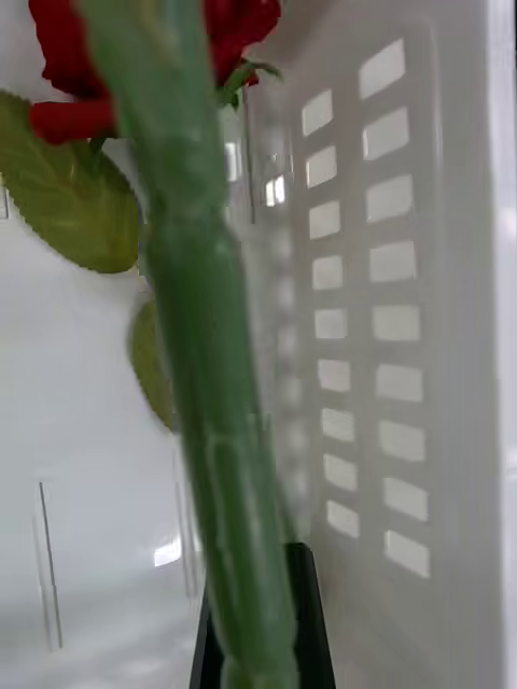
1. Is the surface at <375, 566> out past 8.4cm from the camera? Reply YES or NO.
YES
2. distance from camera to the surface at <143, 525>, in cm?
The camera is 18.8cm from the surface at <143, 525>.
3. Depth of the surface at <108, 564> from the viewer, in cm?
Its depth is about 18.1cm.
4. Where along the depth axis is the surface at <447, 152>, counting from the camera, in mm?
That's 151mm.
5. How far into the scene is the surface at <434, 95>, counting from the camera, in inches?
Estimated at 6.0in.
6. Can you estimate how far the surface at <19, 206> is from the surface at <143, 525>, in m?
0.143m
